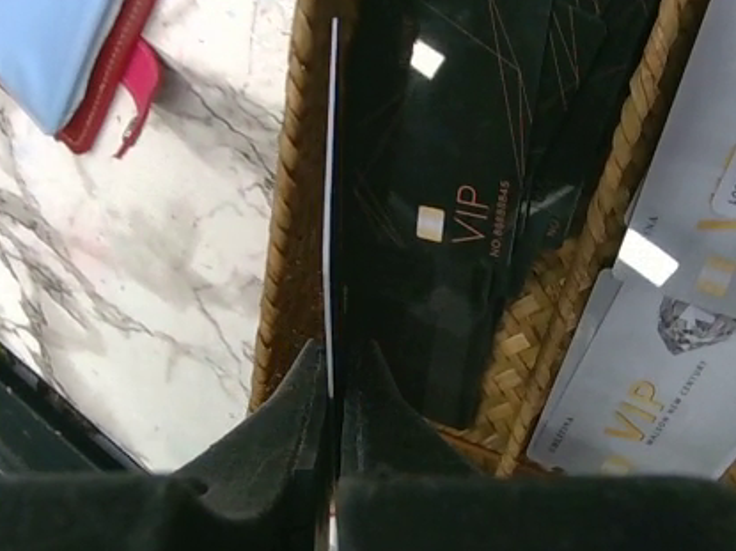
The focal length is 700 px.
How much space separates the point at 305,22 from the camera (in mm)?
168

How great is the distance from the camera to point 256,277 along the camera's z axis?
0.937 ft

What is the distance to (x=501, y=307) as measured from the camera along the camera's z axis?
235 mm

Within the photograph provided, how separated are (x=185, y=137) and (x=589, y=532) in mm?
263

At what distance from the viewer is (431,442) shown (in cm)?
9.0

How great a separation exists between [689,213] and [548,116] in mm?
48

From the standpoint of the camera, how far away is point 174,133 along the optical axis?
0.27 m

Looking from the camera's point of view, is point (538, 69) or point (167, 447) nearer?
point (538, 69)

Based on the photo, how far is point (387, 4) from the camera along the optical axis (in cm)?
19.9

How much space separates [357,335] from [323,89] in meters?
0.10

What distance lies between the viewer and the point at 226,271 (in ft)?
0.95

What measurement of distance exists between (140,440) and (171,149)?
162mm

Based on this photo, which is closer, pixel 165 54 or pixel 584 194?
pixel 584 194

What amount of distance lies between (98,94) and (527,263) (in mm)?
180

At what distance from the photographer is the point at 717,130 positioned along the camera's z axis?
183 millimetres

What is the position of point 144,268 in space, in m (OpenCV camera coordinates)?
(-0.099, -0.003, 0.310)

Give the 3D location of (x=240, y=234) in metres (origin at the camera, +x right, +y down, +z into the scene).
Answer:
(-0.051, -0.016, 0.280)

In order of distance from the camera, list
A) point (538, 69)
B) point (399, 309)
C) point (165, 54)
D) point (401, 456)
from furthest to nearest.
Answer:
point (165, 54), point (399, 309), point (538, 69), point (401, 456)

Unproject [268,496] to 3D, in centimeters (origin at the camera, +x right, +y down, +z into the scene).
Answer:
(-1.0, 2.2, 6.9)

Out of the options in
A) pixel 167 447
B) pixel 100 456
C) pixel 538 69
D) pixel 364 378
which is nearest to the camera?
pixel 364 378

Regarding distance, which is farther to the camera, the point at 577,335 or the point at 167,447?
the point at 167,447

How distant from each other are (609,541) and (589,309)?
203 mm

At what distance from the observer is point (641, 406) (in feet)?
0.76
